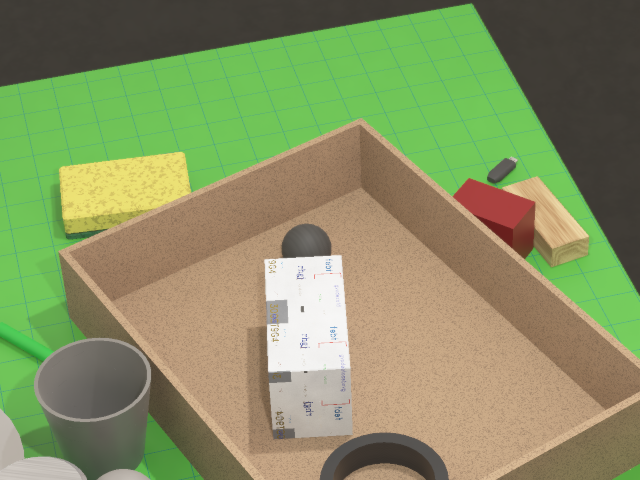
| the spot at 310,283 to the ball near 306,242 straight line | 10 cm. |
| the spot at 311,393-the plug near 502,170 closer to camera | The spot at 311,393. |
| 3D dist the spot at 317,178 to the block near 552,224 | 21 cm. |
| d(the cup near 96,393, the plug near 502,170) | 45 cm. |
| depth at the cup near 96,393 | 144 cm. |
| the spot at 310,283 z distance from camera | 146 cm. |
